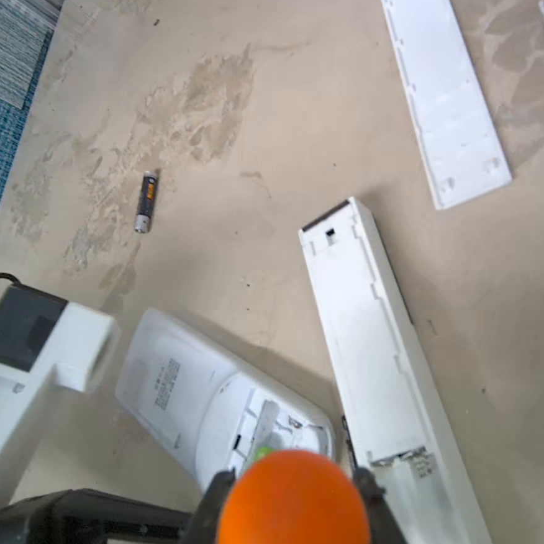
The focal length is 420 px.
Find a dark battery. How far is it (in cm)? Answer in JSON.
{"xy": [145, 209], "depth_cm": 30.2}
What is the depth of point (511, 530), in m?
0.132
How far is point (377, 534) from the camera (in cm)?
7.4
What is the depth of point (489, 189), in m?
0.161
